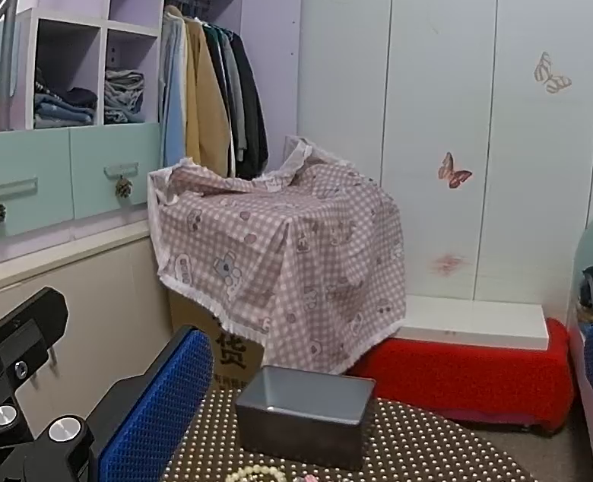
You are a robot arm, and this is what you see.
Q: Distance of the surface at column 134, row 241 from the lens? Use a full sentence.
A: The picture puts the surface at column 134, row 241 at a depth of 1.26 m.
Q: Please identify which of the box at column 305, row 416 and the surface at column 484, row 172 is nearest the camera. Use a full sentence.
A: Between the box at column 305, row 416 and the surface at column 484, row 172, the one more in the foreground is the box at column 305, row 416.
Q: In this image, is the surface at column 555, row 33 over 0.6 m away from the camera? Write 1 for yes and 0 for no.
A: 1
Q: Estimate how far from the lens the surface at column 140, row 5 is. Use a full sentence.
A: The camera's distance to the surface at column 140, row 5 comes out to 1.37 m.
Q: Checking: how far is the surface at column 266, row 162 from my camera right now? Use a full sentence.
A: Relative to the camera, the surface at column 266, row 162 sits at a depth of 1.86 m.
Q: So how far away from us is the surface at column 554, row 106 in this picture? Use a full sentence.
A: The camera is separated from the surface at column 554, row 106 by 1.45 m.
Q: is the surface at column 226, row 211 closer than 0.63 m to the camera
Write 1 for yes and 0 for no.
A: 0
